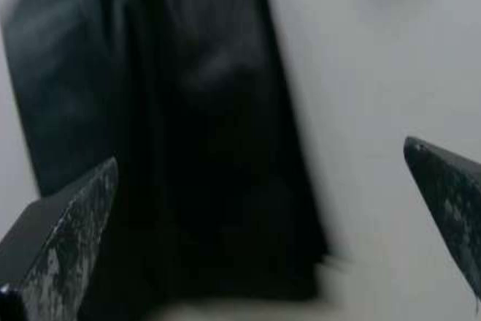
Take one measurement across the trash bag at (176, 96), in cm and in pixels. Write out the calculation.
Real size ≈ 24.9 cm
Endpoints: (24, 131), (283, 73)
Size in the image = sqrt((283 - 24)^2 + (131 - 73)^2) = 265 px
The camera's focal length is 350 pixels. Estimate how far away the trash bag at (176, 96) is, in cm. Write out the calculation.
Depth = focal length * real size / size in the image = 350 * 24.9 / 265 = 32.9 cm
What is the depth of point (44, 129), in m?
0.340
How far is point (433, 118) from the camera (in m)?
0.332
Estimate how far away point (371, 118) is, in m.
0.348
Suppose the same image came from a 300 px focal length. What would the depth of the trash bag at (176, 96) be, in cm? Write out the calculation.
Depth = focal length * real size / size in the image = 300 * 24.9 / 265 = 28.2 cm
